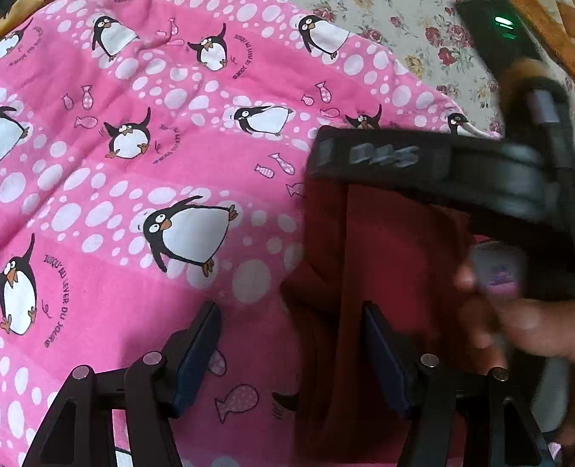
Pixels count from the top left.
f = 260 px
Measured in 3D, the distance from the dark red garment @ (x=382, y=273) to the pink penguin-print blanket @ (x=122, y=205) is 159 millimeters.
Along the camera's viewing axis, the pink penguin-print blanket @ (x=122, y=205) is 142 millimeters out.
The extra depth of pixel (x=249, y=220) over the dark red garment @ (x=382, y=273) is 21 millimeters.
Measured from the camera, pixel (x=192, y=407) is 88 millimeters away.
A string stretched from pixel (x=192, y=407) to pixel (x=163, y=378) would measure 38 millimeters.
